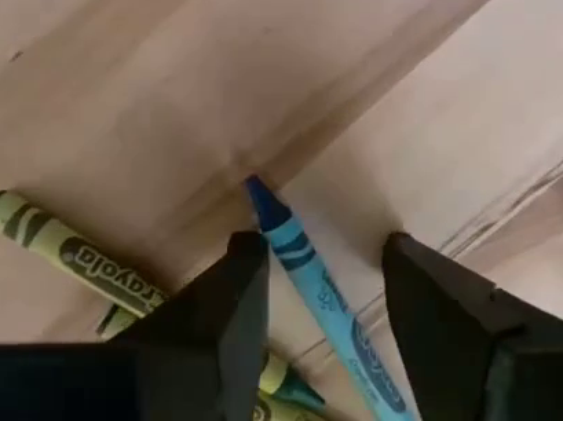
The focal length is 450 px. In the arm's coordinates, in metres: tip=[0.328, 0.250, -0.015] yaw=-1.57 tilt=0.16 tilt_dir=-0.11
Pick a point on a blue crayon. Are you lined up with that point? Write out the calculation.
Blue crayon: at (317, 288)
Where the gripper would land: (333, 249)
Offset right in the image ≈ -0.005 m
Offset up in the image ≈ -0.005 m
Image right, in the arm's axes = (cos(yaw), sin(yaw)) = (cos(-1.57), sin(-1.57)) = (0.001, -1.000)
Image up, in the arm's axes = (-sin(yaw), cos(yaw)) = (1.000, 0.001)
Move = offset right * image right + offset up * image up = -0.005 * (0.001, -1.000) + (-0.005) * (1.000, 0.001) = (-0.005, 0.005) m
Target = tip + move = (0.328, 0.250) + (-0.005, 0.005) = (0.323, 0.255) m
Distance to move = sqrt((-0.005)^2 + 0.005^2) = 0.007 m
Lined up (within 0.02 m)? 0.007 < 0.02, so yes
